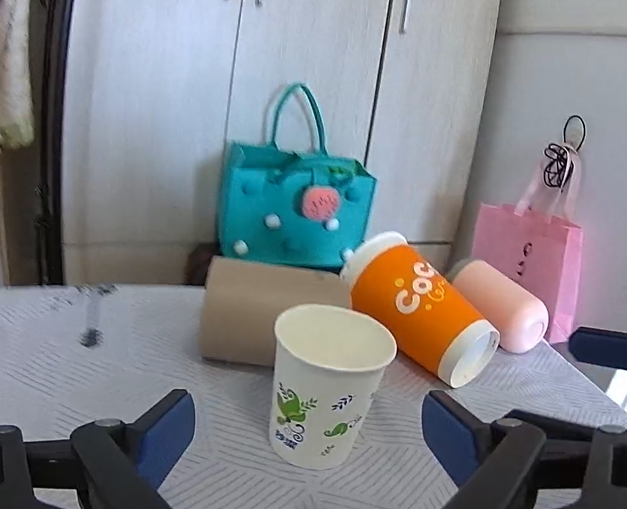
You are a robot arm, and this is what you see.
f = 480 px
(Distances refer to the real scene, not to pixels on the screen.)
Report the point-to-point distance between the point at (432, 471) and the point at (428, 195).
42 inches
If I'm looking through this camera, how far away is the point at (0, 395)?
10 inches
The point at (462, 174) is how far from the camera?
51 inches
Find the distance between the point at (499, 463) and the camera.
3 inches
depth check: the point at (432, 471) vs the point at (78, 22), which is farther
The point at (78, 22)
Please verify whether the lens is less than 7 inches from the point at (266, 269). Return a boolean.
False
Camera distance of the point at (428, 195)?
50 inches
